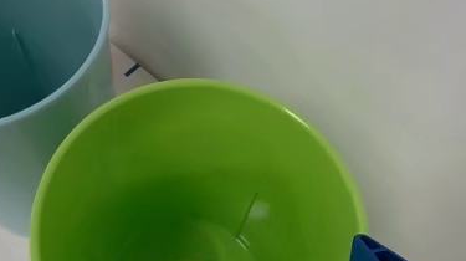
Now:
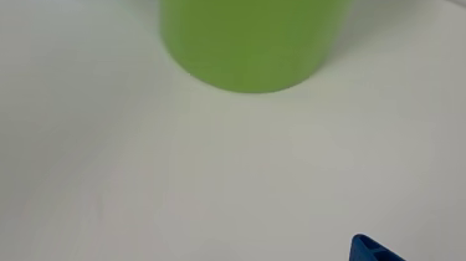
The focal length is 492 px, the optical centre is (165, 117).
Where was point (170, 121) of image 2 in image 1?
out of view
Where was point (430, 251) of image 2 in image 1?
out of view
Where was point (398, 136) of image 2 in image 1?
out of view
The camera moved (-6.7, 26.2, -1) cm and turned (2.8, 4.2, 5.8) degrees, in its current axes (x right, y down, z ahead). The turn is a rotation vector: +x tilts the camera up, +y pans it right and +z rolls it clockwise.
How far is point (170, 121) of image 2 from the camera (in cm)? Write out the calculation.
Match in image 1: out of view, so can't triangulate
Estimated depth: about 37.3 cm
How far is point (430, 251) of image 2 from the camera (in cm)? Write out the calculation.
Match in image 1: out of view, so can't triangulate
Estimated depth: about 31.9 cm
